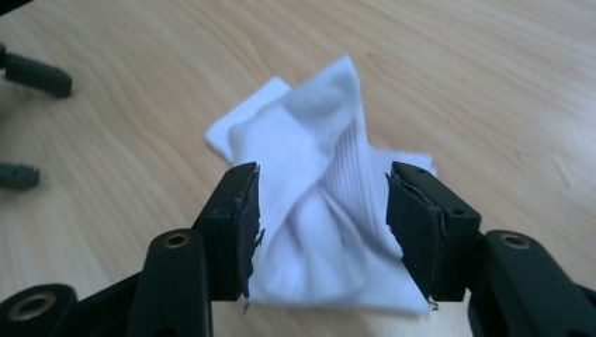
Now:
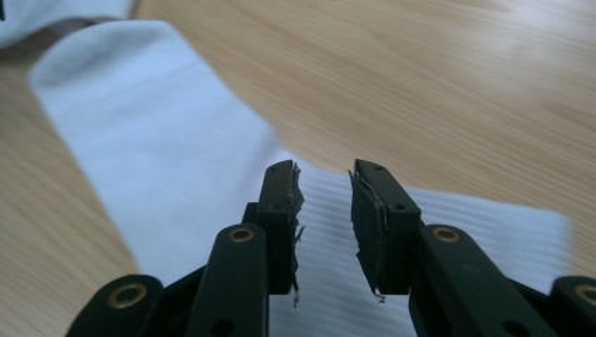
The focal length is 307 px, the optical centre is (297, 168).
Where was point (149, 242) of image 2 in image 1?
out of view
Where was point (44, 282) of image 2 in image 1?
out of view
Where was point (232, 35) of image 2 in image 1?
out of view
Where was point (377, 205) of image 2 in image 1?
on the gripper
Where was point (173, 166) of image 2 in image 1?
out of view
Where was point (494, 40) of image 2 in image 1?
out of view
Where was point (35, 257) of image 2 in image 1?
out of view
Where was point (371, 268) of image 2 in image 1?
on the gripper
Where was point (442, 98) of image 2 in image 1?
out of view
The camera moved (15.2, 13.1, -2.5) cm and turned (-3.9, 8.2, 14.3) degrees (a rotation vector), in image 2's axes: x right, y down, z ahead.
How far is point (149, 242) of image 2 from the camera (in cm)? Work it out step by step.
Match in image 1: out of view, so can't triangulate
Depth by eye ≈ 13.5 cm
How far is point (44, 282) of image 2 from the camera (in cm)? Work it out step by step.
Match in image 1: out of view, so can't triangulate
Depth by eye ≈ 13.2 cm
